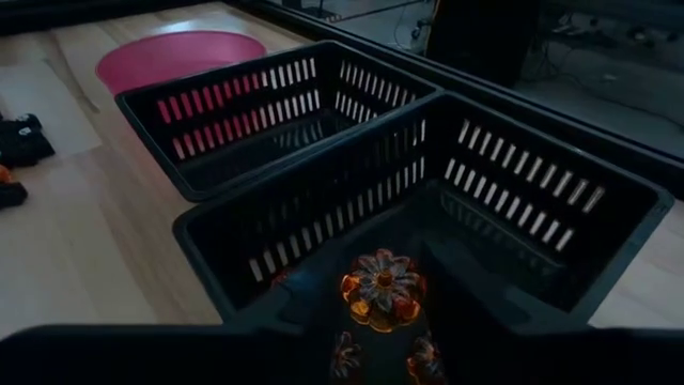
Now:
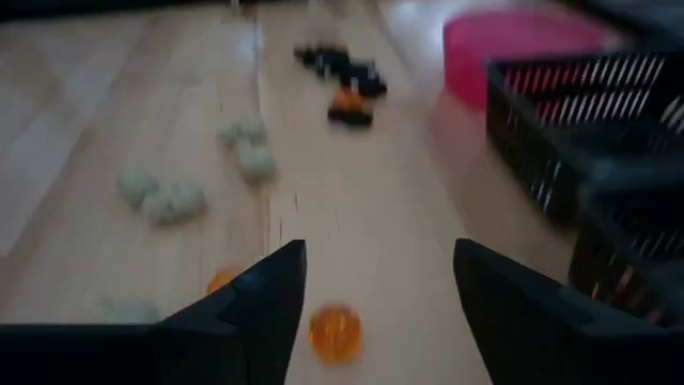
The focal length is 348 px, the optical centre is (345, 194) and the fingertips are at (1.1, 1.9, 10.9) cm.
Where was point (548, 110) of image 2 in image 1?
[236, 126]
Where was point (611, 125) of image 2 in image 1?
[300, 124]
